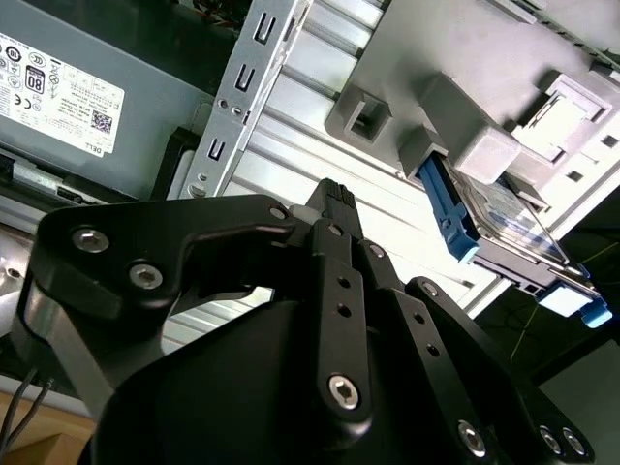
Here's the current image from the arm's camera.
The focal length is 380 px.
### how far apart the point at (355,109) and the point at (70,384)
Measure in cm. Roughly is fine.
27 cm

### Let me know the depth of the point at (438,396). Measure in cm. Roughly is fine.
7 cm

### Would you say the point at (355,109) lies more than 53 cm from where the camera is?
no

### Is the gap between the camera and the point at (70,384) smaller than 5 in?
yes

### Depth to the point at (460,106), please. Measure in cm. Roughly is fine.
25 cm

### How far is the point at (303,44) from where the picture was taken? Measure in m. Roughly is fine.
0.32 m

